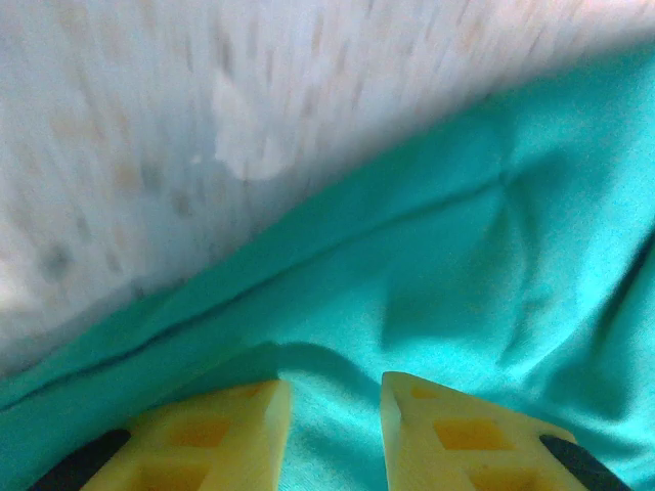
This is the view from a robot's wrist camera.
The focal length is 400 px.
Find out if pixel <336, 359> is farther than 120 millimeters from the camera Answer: No.
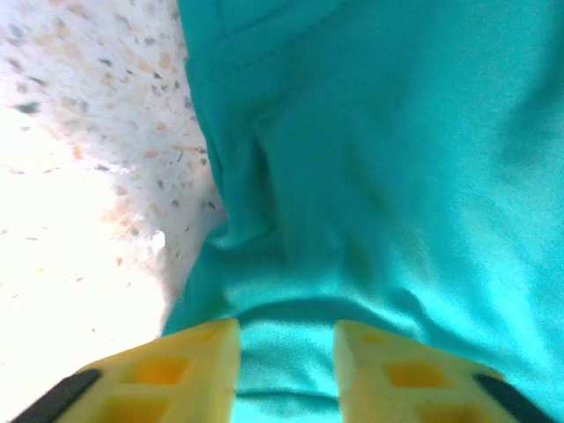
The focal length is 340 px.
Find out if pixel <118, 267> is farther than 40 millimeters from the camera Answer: Yes.
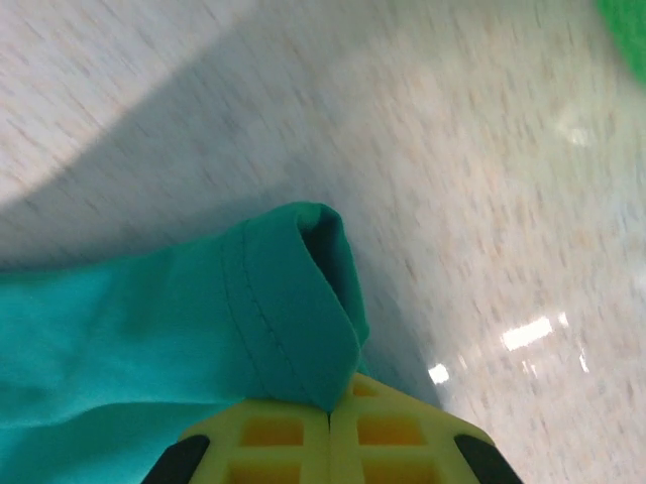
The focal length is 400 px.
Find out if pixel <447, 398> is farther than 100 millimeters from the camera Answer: Yes.
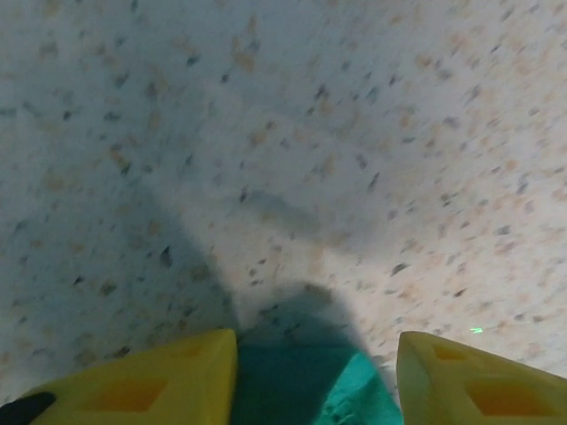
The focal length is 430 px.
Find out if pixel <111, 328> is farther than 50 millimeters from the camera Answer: Yes.
